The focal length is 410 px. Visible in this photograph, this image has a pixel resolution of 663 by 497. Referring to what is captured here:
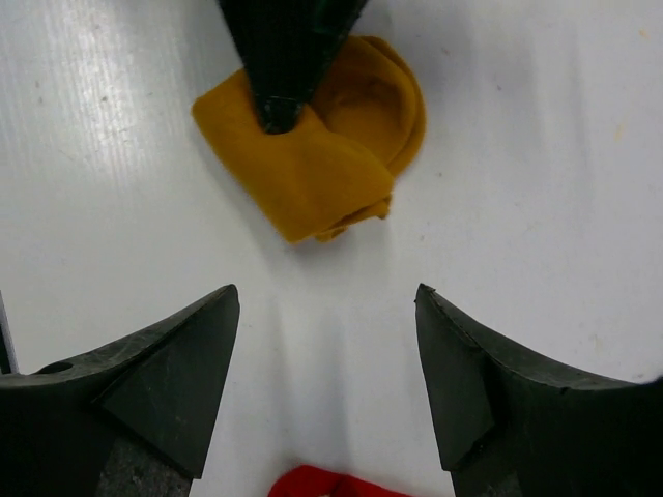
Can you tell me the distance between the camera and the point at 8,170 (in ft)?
0.62

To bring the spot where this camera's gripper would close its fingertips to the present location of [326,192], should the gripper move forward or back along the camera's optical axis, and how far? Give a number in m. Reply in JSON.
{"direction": "forward", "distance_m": 0.034}

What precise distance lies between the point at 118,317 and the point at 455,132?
212 mm

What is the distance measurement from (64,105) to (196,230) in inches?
3.34

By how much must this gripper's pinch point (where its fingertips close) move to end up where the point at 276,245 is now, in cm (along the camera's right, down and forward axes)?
(-2.9, -1.9, 7.2)

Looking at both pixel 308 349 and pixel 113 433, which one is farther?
pixel 308 349

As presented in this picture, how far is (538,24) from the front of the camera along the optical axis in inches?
10.03

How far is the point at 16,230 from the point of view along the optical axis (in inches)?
7.52

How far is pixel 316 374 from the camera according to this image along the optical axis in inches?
9.05

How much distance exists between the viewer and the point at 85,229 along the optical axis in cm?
19.8

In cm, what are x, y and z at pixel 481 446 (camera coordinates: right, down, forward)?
(2.8, 4.0, 8.0)

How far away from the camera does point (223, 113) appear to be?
187mm

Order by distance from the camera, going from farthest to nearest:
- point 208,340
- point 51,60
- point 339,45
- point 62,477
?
point 51,60, point 339,45, point 208,340, point 62,477

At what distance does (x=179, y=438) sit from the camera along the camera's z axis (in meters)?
0.10

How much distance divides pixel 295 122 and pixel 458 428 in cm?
14.3

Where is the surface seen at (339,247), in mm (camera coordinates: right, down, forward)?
(0, 1, 230)

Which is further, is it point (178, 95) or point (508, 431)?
point (178, 95)

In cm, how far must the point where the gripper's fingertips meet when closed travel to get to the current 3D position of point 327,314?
8.3

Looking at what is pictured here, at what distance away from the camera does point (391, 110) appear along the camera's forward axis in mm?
216

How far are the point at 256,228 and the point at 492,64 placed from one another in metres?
0.17

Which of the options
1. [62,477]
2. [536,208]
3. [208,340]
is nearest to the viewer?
[62,477]

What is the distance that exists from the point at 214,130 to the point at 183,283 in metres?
0.08

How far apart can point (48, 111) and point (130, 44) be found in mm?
51

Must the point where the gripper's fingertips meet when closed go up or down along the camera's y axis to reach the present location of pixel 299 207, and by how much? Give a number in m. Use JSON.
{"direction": "up", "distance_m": 0.036}

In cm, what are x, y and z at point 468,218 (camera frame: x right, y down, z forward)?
(7.9, -1.7, 24.9)

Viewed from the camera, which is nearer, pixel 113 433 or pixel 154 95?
pixel 113 433

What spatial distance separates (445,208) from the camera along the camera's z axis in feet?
0.80
